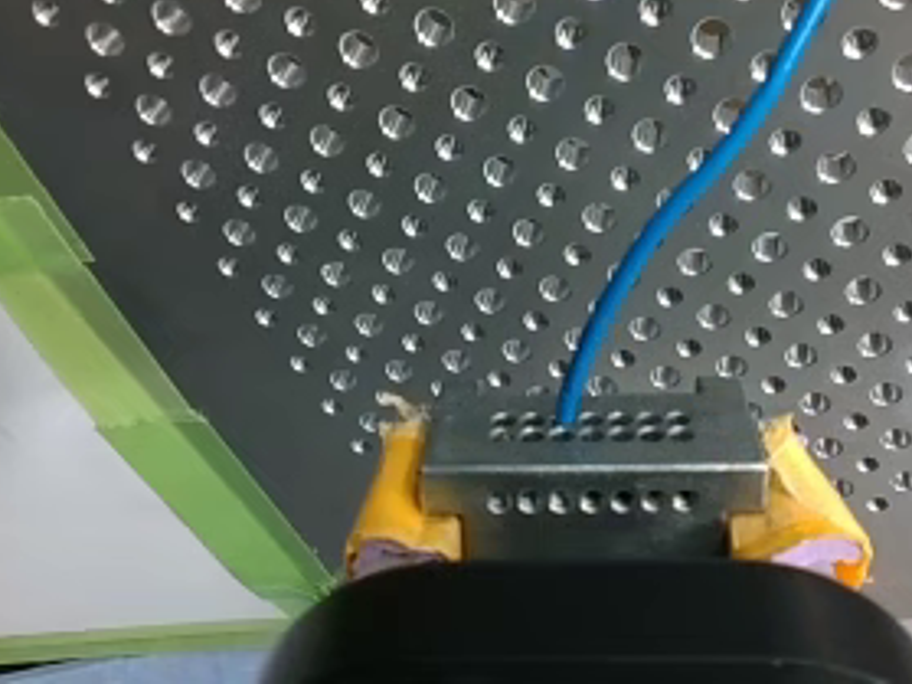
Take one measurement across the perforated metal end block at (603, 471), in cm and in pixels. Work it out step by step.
Actual span ~ 3.7 cm
Opposite edges: (422, 478), (762, 465)
Span in the image = sqrt((762 - 422)**2 + (478 - 465)**2) = 340 px
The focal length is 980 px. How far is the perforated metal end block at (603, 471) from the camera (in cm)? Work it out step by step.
Depth = focal length * actual span / span in the image = 980 * 3.7 / 340 = 10.7 cm
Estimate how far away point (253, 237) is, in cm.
27.9
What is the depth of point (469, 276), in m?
0.277
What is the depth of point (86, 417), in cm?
34.6
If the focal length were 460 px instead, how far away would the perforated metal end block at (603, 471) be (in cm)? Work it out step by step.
Depth = focal length * actual span / span in the image = 460 * 3.7 / 340 = 5.0 cm
